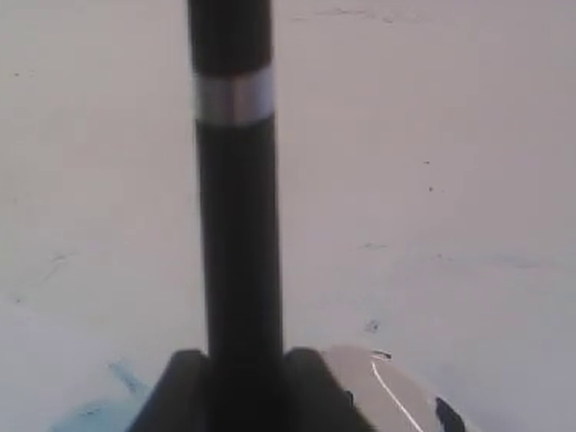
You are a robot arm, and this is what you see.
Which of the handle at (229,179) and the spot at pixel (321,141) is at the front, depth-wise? The handle at (229,179) is nearer the lens.
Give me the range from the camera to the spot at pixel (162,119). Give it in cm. Looks like 52.6 centimetres.
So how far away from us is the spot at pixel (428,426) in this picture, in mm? Roughly 303 millimetres from the viewpoint.
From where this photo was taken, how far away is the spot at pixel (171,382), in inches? Depth: 4.1 inches.
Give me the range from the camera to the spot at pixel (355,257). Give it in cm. Depth: 40.1 centimetres.
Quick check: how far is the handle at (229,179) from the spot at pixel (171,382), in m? Close to 0.032 metres.
